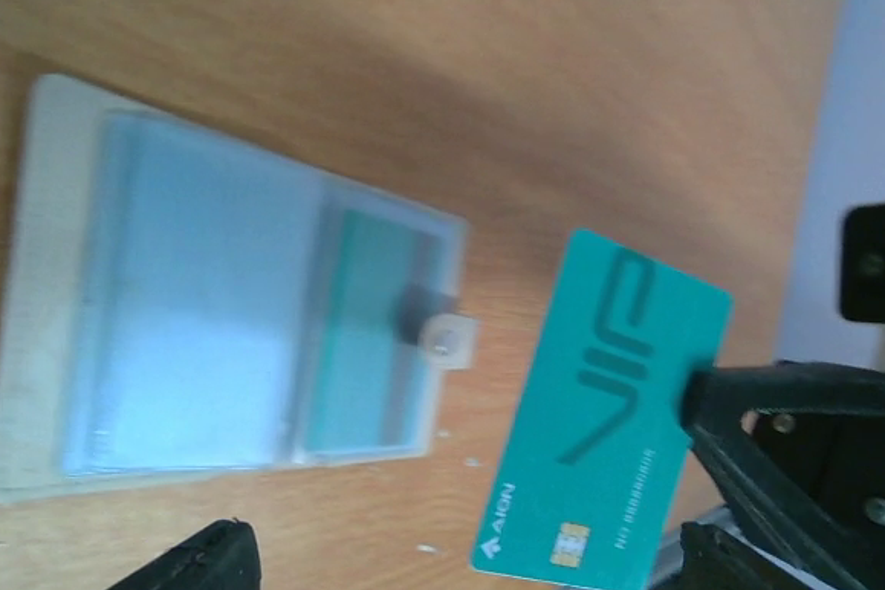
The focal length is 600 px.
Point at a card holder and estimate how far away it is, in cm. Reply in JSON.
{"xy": [222, 301], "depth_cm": 17.5}
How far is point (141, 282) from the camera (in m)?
0.158
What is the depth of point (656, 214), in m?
0.402
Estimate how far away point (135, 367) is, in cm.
16.0
